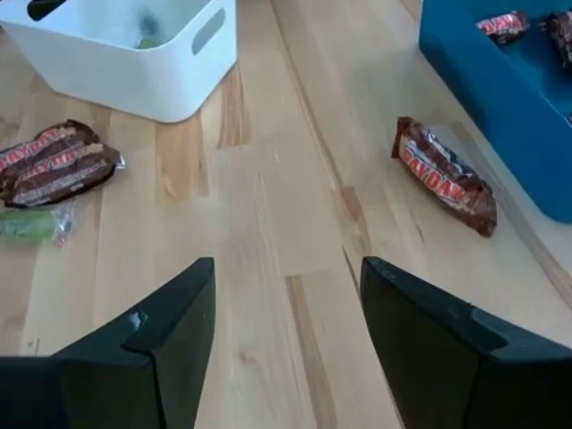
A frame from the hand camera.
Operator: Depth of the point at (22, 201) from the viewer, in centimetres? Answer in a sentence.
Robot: The point at (22, 201) is at a depth of 28.4cm.
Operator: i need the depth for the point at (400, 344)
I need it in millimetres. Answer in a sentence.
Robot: The range from the camera to the point at (400, 344) is 88mm.
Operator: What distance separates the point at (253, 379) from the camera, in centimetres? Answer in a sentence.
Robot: The distance from the camera to the point at (253, 379) is 22.7cm.
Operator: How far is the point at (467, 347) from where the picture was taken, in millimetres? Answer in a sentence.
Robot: From the viewpoint of this photo, the point at (467, 347) is 67mm away.
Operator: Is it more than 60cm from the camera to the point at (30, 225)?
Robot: no
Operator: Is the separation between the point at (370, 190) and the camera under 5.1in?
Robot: no
